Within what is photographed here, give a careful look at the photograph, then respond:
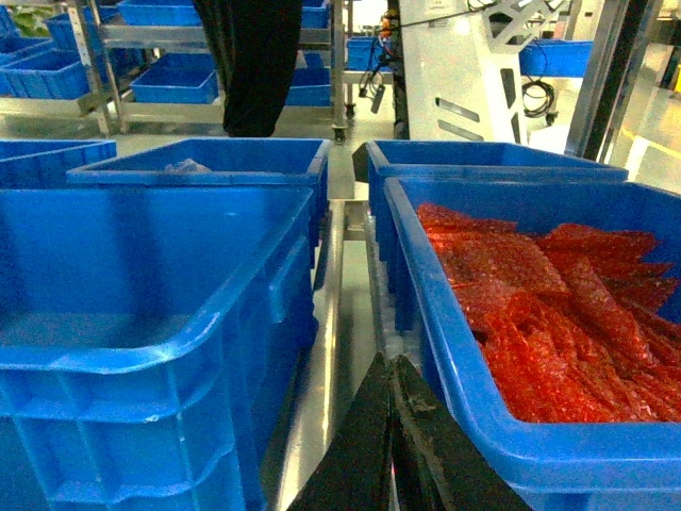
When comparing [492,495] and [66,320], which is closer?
[492,495]

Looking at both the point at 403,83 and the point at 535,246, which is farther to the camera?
the point at 403,83

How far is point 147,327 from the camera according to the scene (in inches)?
20.13

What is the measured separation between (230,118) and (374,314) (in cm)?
126.0

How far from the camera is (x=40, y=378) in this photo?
6.85 inches

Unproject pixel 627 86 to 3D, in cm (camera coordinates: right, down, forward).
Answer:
(50.4, -32.2, 77.0)

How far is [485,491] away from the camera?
0.209 ft

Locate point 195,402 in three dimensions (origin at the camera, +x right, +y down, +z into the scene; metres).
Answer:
(-0.066, 0.060, 0.183)

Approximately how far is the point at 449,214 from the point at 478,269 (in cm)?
11.5

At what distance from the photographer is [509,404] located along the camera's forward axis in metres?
0.26

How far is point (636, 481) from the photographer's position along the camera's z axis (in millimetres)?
139

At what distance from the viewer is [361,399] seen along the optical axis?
0.08 m

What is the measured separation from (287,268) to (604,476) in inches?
8.64

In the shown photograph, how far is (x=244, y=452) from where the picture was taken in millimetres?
250

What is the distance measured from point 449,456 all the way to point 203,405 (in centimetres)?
15.6

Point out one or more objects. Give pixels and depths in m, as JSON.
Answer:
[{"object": "box", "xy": [149, 309], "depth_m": 0.531}]

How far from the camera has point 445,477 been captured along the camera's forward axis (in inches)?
2.53

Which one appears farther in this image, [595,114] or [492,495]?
[595,114]
